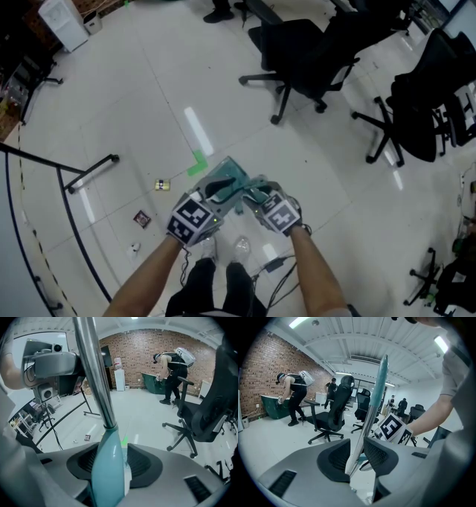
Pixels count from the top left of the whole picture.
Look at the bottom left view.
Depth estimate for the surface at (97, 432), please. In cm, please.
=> 89.7 centimetres
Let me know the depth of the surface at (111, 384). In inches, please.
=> 107.0 inches
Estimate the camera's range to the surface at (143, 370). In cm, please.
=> 198.0 centimetres
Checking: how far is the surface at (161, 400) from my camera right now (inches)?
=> 56.9 inches
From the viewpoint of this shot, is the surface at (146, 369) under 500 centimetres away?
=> Yes
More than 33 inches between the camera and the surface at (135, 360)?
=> Yes
